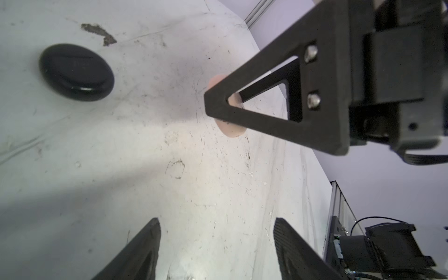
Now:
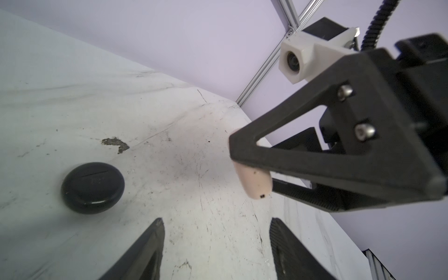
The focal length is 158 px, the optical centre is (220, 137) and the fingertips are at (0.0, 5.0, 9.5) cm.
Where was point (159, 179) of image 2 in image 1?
[152, 84]
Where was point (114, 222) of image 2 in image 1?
[107, 115]
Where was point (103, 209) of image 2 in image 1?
[93, 98]
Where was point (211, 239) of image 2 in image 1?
[204, 148]
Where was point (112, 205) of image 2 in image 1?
[102, 97]
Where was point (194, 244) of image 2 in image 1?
[188, 148]
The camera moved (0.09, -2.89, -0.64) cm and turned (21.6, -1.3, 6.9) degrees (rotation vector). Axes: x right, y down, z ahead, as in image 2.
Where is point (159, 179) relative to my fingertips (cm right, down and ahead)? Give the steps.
Match in image 1: (152, 84)
Lens distortion: small, but non-square pixels can throw off triangulation
Depth by eye ≈ 22.0 cm
Right of the camera ≈ -8.6 cm
Down from the camera ≈ 5.4 cm
From the fingertips = (right, down, depth) − fingertips = (-8.6, 5.4, 22.0) − (0.0, 5.0, 9.5) = (-8.6, 0.4, 12.5) cm
Between the fingers? no
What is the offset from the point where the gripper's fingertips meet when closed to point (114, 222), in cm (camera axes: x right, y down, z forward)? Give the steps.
Match in image 1: (107, 115)
Lens distortion: small, but non-square pixels can throw off triangulation
Depth by eye ≈ 15.5 cm
Right of the camera ≈ -10.4 cm
Down from the camera ≈ 7.9 cm
From the fingertips = (right, down, depth) − fingertips = (-10.4, 7.9, 15.5) − (0.0, 5.0, 9.5) = (-10.4, 2.9, 6.0) cm
Between the fingers? no
